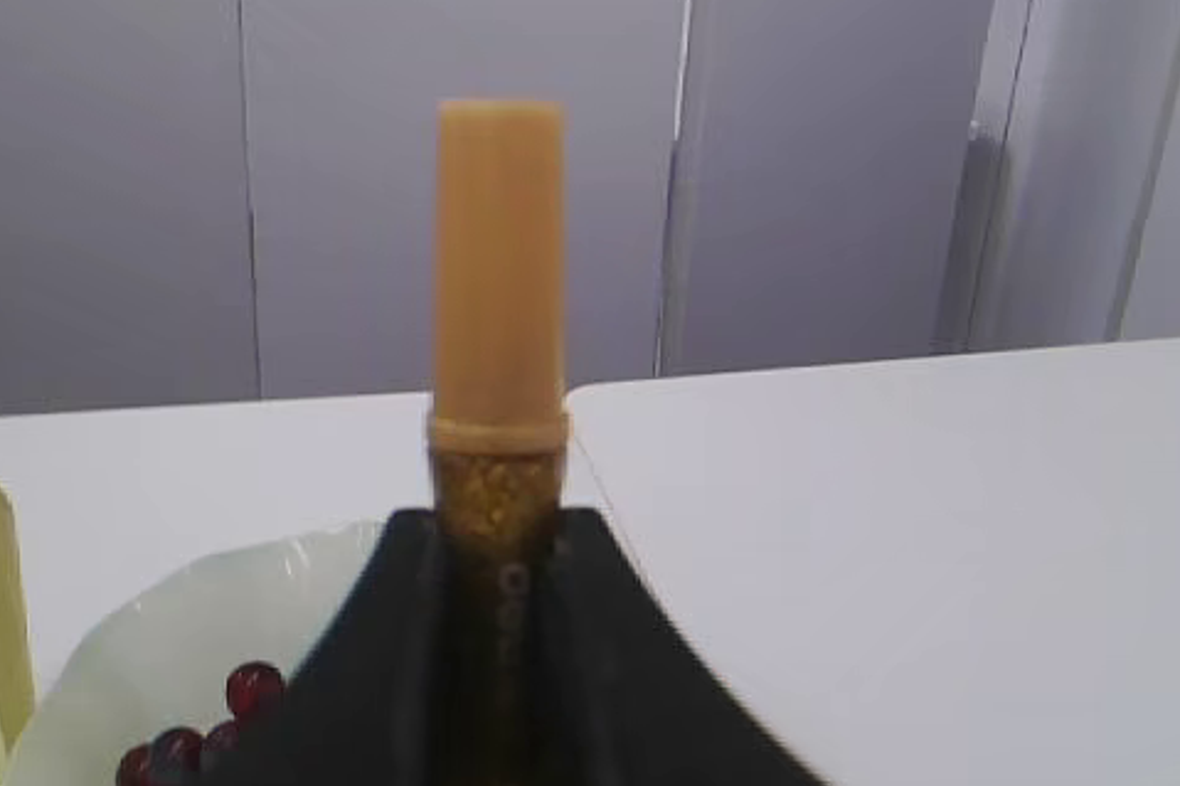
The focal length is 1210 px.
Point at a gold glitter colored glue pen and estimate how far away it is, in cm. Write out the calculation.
Position in the image: (498, 417)
Endpoints: (437, 514), (557, 514)
Apparent span = 557 − 437 = 120 px
Physical span ≈ 1.1 cm
Distance = focal length × physical span / apparent span = 1210 × 1.1 / 120 = 11.1 cm
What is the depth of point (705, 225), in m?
1.24
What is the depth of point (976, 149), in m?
1.46
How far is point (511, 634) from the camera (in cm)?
10.6
